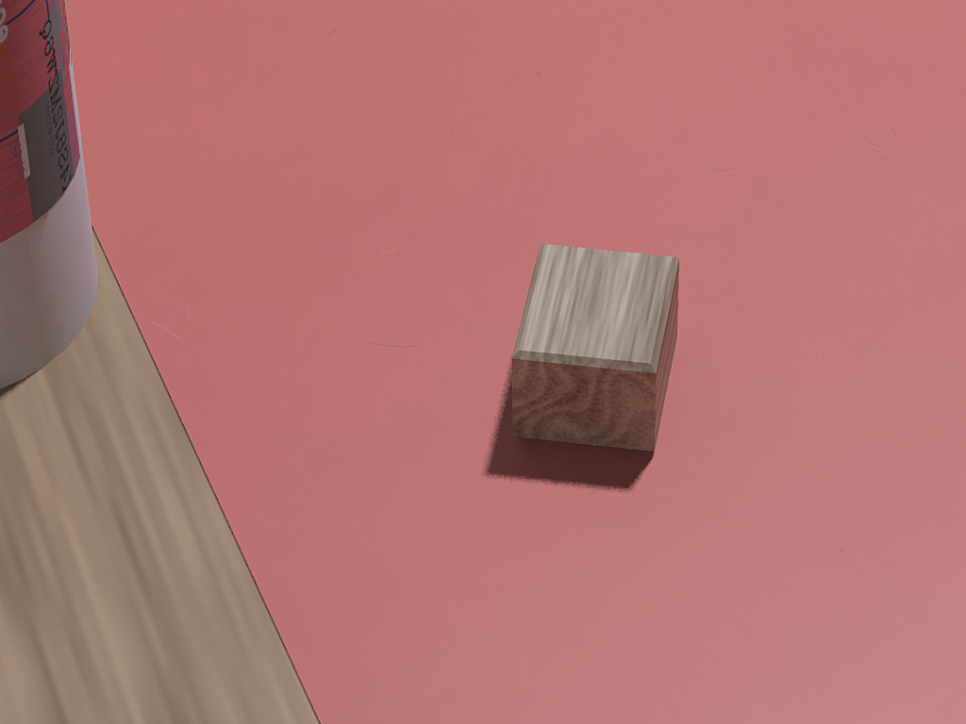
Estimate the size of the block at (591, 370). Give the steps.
Real size ≈ 4.3 cm
Edges: (584, 443), (604, 250)
Size in pixels = √((604 - 584)² + (443 - 250)²) = 194 px
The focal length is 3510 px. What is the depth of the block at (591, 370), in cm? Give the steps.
Depth = focal length × real size / size in pixels = 3510 × 4.3 / 194 = 77.8 cm
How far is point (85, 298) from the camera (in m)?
0.789
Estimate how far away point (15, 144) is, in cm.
73.9
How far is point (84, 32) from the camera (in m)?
0.871
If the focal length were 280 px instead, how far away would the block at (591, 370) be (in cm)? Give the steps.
Depth = focal length × real size / size in pixels = 280 × 4.3 / 194 = 6.2 cm
